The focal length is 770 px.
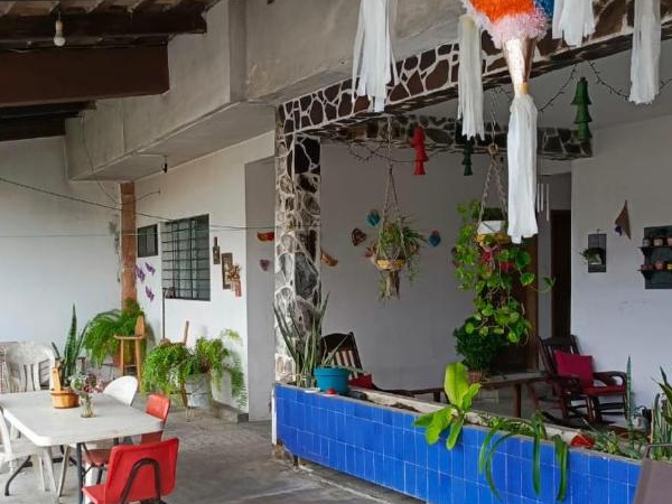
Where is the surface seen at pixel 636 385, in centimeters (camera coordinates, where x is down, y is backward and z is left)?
(122, -728, -270)

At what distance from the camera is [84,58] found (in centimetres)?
668

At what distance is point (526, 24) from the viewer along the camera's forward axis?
232cm

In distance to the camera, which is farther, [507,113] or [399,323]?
[399,323]

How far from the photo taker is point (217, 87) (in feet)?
19.9

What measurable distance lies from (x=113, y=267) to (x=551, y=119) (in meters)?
6.46

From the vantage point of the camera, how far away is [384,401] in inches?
209

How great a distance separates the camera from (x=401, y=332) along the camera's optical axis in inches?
326

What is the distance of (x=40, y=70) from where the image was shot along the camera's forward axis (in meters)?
6.53

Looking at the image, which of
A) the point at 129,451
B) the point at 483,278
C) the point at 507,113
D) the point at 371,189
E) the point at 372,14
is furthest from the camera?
the point at 371,189

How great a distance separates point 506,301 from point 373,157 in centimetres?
271

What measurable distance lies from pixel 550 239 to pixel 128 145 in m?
5.44

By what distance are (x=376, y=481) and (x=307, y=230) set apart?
215cm

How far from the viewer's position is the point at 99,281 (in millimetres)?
10800

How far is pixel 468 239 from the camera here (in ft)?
19.4

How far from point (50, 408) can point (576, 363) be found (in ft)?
15.6

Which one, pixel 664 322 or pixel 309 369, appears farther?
pixel 664 322

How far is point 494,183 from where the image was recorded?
27.7 feet

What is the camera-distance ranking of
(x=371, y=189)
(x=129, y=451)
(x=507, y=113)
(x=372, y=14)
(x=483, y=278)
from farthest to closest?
(x=371, y=189) → (x=507, y=113) → (x=483, y=278) → (x=129, y=451) → (x=372, y=14)

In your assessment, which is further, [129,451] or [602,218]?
[602,218]

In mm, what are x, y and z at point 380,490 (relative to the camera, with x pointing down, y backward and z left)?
(1652, -5335, -302)

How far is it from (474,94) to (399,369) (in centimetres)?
578

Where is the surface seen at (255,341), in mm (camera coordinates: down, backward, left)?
(905, -7746, 816)
